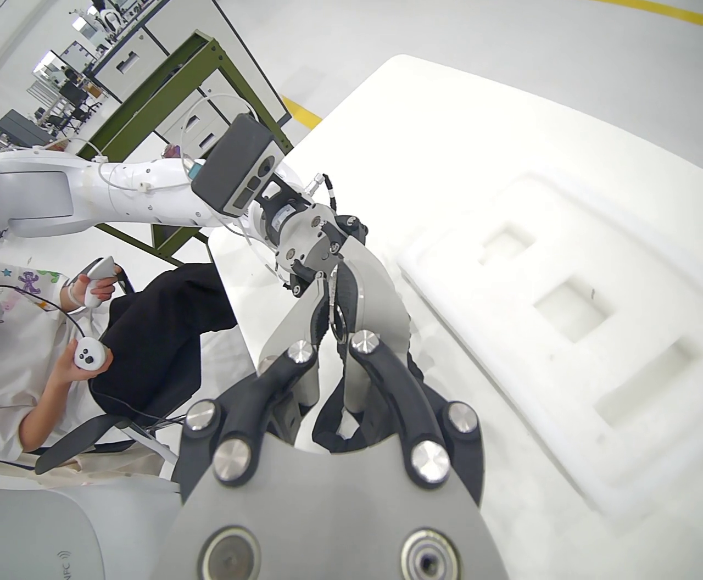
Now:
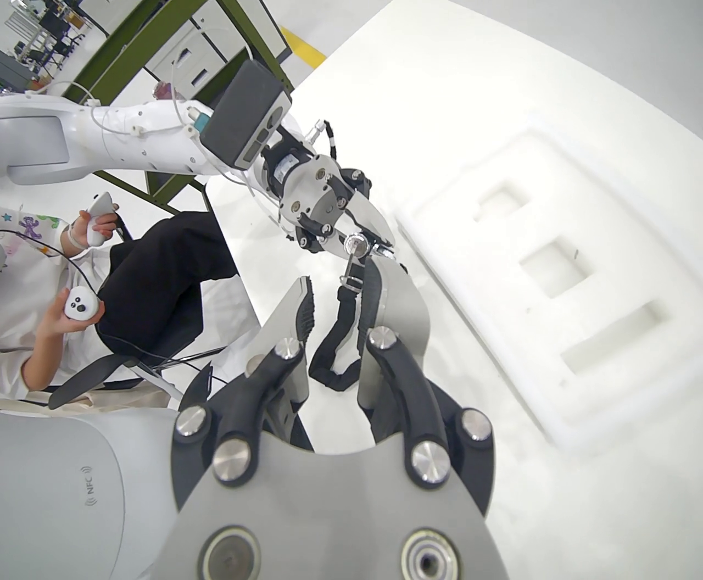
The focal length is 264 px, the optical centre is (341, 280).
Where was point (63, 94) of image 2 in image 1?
[77, 154]
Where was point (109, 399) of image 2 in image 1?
[99, 463]
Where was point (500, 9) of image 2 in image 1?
[479, 67]
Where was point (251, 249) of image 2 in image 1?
[251, 298]
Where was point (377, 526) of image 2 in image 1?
on the gripper
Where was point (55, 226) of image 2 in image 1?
[54, 281]
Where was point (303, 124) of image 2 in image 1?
[304, 178]
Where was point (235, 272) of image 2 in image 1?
[235, 323]
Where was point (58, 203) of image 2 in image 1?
[63, 259]
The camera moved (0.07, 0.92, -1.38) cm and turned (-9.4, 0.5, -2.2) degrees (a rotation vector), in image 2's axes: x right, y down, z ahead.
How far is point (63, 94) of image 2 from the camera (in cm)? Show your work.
Match in image 1: (77, 154)
Lens distortion: too large to triangulate
Depth ≈ 82.3 cm
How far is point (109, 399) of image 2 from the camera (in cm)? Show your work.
Match in image 1: (99, 463)
Lens distortion: too large to triangulate
Depth ≈ 73.8 cm
